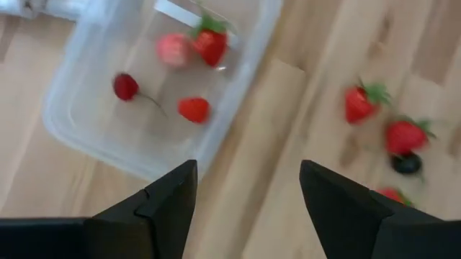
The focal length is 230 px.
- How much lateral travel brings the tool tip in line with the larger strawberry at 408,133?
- right: 0.154 m
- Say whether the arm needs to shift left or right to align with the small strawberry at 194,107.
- left
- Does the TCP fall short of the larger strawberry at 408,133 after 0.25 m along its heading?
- nope
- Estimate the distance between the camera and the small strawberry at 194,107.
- about 0.208 m
